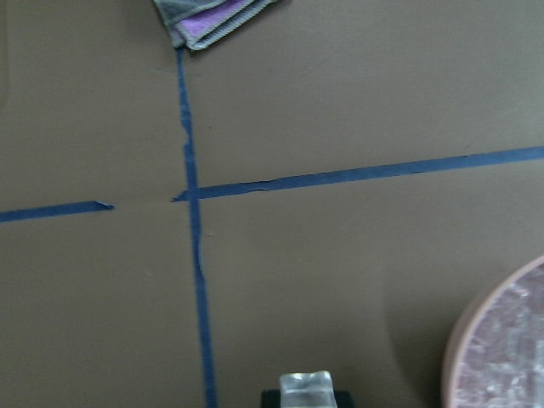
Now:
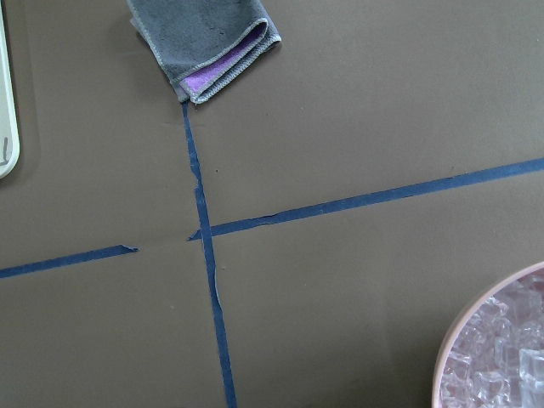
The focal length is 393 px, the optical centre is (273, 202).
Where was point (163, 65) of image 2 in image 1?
[159, 2]
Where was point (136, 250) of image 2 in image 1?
[112, 207]
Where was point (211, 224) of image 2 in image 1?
[199, 186]
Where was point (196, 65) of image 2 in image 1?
[197, 7]
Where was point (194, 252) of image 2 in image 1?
[178, 215]
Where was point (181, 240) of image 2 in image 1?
[164, 201]
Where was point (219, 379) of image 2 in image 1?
[194, 358]
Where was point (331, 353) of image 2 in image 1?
[323, 336]
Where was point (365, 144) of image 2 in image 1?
[377, 112]
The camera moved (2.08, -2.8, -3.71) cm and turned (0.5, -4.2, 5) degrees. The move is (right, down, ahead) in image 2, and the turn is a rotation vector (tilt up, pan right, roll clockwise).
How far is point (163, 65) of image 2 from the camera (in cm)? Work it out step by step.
In image 1: (159, 2)
Lens distortion: small
Without the rotation = (159, 2) rotated by (-0.5, 4.2, -5) degrees = (174, 19)
Disparity in y = 19 - 65 = -46 px
Pixels from centre = 19 - 202 = -183 px
Depth = (focal length * move down - pixels from centre * move ahead) / disparity = (393 * (-2.8) - (-183) * (-3.71)) / (-46) = (-1100.4 - 678.93) / (-46) = -1779.33 / (-46) = 38.7 cm
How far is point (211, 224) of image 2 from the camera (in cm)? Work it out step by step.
In image 1: (199, 186)
Lens distortion: small
Without the rotation = (199, 186) rotated by (-0.5, 4.2, -5) degrees = (228, 195)
Disparity in y = 195 - 224 = -29 px
Pixels from centre = 195 - 202 = -7 px
Depth = (focal length * move down - pixels from centre * move ahead) / disparity = (393 * (-2.8) - (-7) * (-3.71)) / (-29) = (-1100.4 - 25.97) / (-29) = -1126.37 / (-29) = 38.8 cm
